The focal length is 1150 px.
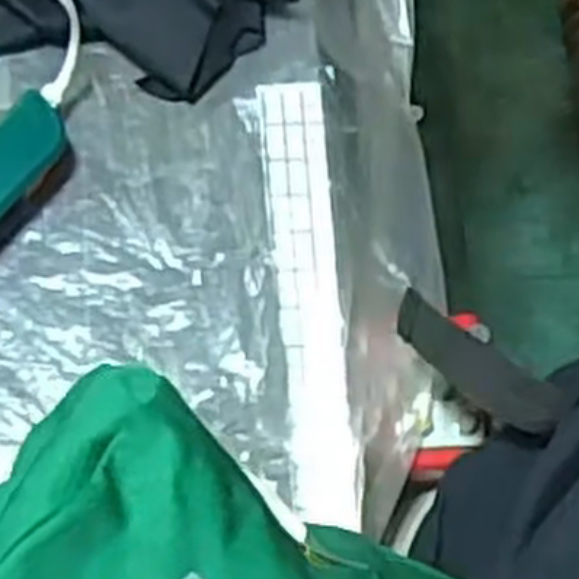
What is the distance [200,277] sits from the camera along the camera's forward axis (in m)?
0.567

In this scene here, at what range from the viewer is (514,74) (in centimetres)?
160.8

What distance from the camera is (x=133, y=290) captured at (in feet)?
1.847

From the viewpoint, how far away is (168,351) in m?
0.553

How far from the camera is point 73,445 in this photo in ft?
0.893

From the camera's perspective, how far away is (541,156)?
5.134 ft

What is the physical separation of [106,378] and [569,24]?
142.6 cm

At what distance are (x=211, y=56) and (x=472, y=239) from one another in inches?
37.89

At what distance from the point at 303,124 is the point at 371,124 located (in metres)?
0.037

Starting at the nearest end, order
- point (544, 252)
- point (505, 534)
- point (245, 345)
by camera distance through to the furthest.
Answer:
point (505, 534)
point (245, 345)
point (544, 252)

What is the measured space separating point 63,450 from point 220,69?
14.07 inches

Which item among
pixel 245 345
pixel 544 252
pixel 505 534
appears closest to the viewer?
pixel 505 534

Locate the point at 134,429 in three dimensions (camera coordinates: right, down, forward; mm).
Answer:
(-38, 34, 280)

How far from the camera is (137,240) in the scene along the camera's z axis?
0.573 meters

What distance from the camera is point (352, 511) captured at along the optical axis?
0.526 metres

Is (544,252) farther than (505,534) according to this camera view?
Yes

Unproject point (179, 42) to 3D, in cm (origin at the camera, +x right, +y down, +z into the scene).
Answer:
(-5.5, -12.2, 58.9)

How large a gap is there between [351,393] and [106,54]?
0.219 metres

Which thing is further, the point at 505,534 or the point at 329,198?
the point at 329,198

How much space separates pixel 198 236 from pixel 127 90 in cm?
8.8

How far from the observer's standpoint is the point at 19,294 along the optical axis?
55.9 cm

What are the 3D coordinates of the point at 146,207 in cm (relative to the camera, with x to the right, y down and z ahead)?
(-7.2, -4.1, 58.0)

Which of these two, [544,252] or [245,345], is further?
[544,252]
